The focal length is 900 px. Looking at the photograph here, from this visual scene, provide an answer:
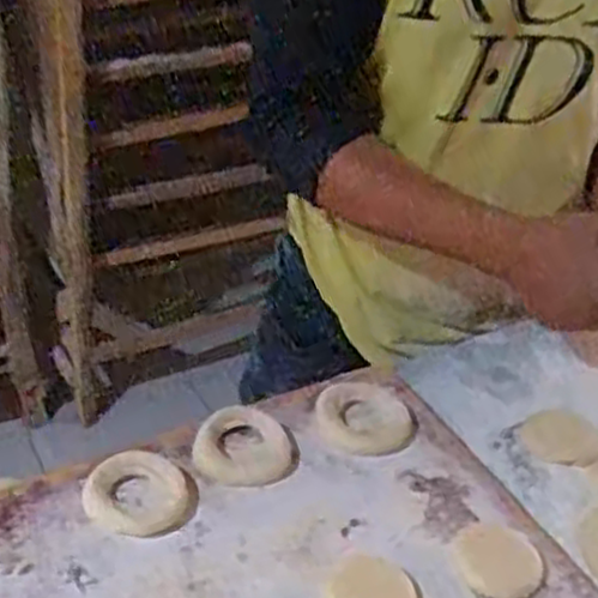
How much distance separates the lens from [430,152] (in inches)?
35.86

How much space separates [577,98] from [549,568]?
1.559ft

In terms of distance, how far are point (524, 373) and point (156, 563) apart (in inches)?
16.53

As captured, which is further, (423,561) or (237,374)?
(237,374)

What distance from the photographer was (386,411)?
774mm

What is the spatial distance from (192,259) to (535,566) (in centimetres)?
47.4

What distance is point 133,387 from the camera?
1.039 m

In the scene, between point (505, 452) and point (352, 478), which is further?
point (505, 452)

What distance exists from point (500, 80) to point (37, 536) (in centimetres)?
58.4

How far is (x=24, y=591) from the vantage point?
0.600 m

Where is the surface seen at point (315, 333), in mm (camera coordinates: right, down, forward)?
(18, 41, 1042)

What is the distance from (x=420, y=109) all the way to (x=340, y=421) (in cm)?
32.8

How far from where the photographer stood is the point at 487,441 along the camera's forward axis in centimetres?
79.8

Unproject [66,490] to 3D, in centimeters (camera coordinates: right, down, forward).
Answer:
(-17.7, 14.6, 66.4)

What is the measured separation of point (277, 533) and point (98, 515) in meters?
0.134

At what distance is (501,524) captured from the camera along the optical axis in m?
0.699

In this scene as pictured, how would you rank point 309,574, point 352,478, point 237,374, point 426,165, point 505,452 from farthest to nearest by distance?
point 237,374, point 426,165, point 505,452, point 352,478, point 309,574

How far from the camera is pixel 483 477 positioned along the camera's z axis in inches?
29.19

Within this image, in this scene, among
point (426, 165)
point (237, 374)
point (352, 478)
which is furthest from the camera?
point (237, 374)

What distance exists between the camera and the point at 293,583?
0.631 metres

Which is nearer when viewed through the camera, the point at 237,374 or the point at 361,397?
the point at 361,397

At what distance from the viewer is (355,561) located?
65.3 cm

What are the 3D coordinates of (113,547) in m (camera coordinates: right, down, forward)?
(-0.134, 0.180, 0.632)
